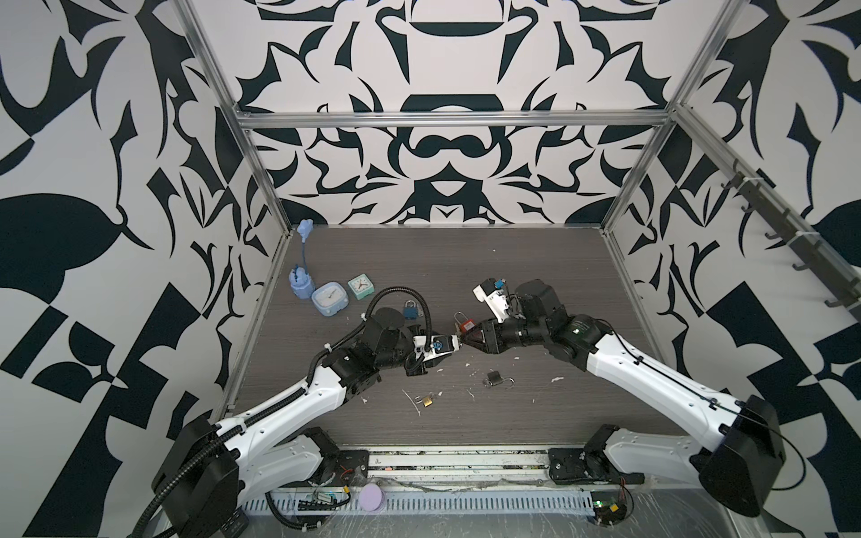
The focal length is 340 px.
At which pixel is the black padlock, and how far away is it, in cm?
(494, 378), 88.5 cm
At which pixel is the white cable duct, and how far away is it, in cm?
(258, 504), 71.2 cm
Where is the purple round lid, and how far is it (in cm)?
(370, 494), 64.5 cm
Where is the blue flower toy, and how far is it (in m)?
(302, 286), 0.999 m
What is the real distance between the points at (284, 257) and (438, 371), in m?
0.682
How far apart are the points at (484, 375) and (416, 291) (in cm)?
43.2
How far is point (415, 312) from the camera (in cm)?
101.2
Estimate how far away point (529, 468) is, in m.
0.770
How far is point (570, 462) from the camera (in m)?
0.759
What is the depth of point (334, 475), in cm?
73.7
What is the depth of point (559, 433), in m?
0.810
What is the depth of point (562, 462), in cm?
75.9
